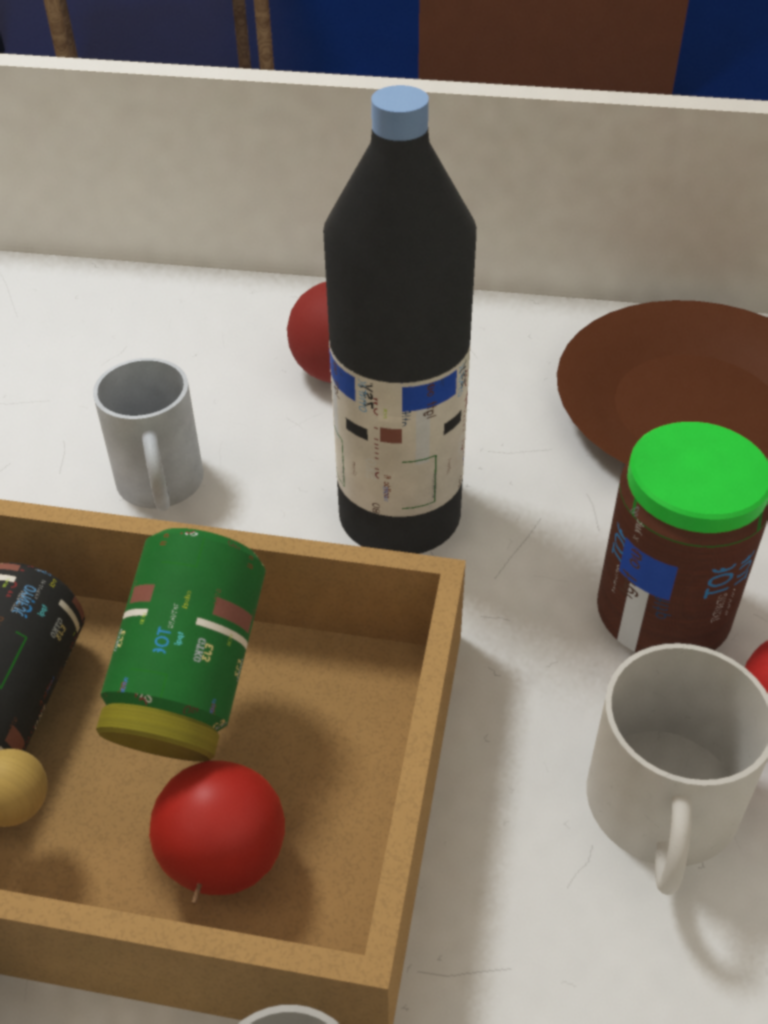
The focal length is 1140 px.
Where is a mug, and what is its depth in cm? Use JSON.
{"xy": [682, 736], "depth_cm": 68.5}
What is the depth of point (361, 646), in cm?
73.5
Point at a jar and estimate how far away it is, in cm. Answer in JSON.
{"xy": [683, 536], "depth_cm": 64.4}
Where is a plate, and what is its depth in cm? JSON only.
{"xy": [667, 373], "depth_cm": 92.0}
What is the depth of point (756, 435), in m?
0.868
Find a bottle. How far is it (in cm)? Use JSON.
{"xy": [400, 333], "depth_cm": 65.4}
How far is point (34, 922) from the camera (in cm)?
53.6
